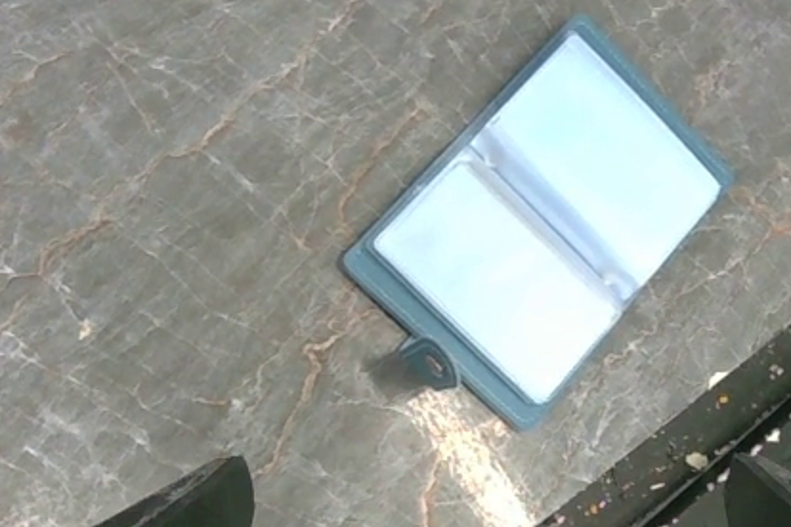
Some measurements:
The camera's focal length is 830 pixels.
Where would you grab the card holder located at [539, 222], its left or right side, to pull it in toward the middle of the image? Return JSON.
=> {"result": "left"}
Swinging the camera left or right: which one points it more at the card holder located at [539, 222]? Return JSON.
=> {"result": "right"}
